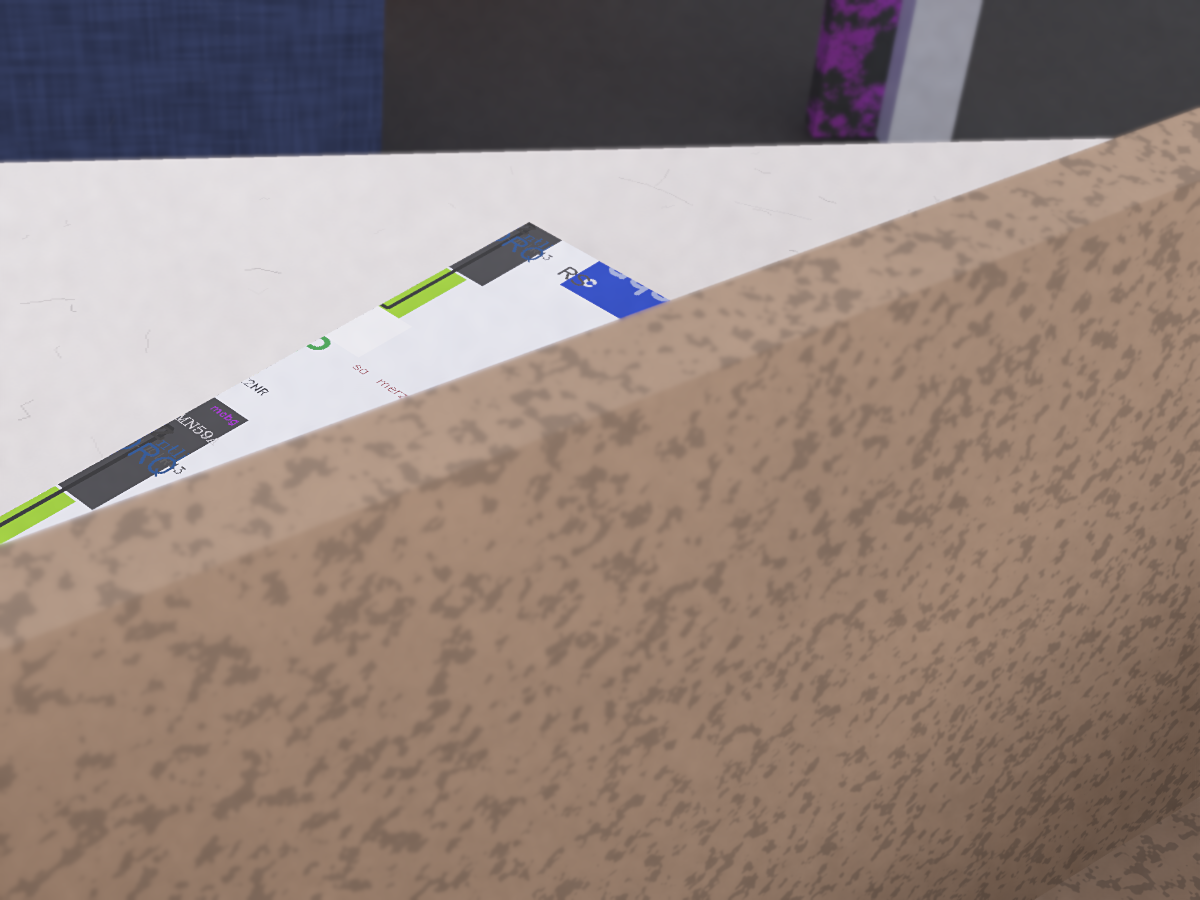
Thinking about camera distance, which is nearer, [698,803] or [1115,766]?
[698,803]

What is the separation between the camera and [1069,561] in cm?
31.1

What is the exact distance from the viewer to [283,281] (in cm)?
52.4

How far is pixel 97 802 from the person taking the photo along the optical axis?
0.206 m

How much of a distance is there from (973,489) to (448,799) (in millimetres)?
86

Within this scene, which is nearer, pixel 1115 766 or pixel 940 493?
pixel 940 493

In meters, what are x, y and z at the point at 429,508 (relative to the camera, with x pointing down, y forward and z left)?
(0.006, 0.211, 0.018)

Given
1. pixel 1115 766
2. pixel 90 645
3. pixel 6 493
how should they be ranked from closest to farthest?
pixel 90 645 → pixel 1115 766 → pixel 6 493

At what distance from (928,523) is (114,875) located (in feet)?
0.394

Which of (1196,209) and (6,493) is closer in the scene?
(1196,209)

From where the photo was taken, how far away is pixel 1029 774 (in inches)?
13.76

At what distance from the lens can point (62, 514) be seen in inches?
17.01

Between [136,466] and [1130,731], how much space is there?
218 mm

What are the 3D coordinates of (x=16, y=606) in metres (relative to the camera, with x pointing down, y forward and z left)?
(0.015, 0.190, 0.055)

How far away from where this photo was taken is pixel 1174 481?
0.318 metres

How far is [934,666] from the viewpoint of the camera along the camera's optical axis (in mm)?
304

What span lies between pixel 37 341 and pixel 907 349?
303 millimetres

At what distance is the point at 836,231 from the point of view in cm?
56.5

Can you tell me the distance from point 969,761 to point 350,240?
26.7 cm

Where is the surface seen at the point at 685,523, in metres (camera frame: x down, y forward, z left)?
(0.009, 0.242, -0.010)

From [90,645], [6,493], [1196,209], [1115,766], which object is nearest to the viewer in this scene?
[90,645]

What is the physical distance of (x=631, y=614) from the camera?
24.6 centimetres

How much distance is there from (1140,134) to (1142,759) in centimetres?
14.5
